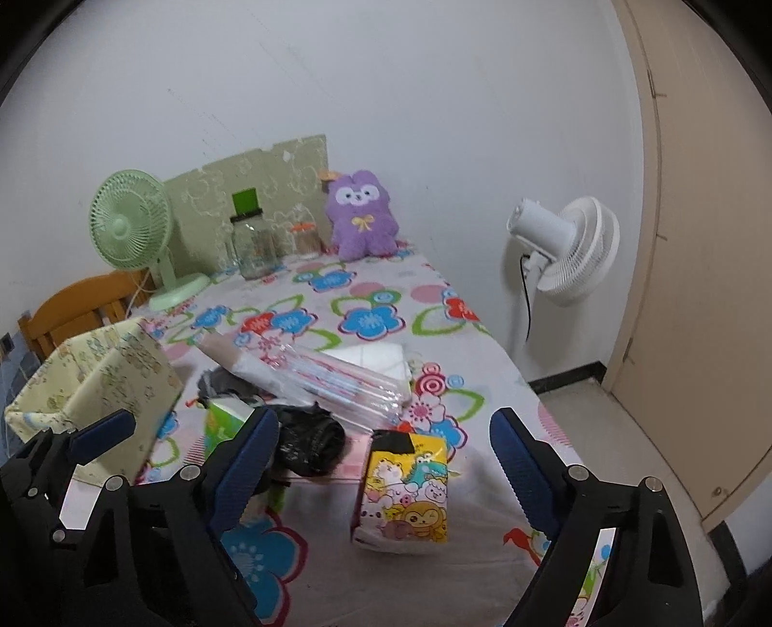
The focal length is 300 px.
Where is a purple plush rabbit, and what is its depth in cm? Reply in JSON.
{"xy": [365, 227], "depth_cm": 56.3}
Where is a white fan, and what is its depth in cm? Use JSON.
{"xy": [574, 244], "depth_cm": 54.9}
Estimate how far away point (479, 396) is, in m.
0.239
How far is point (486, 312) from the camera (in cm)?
87.6
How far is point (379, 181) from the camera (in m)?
0.649
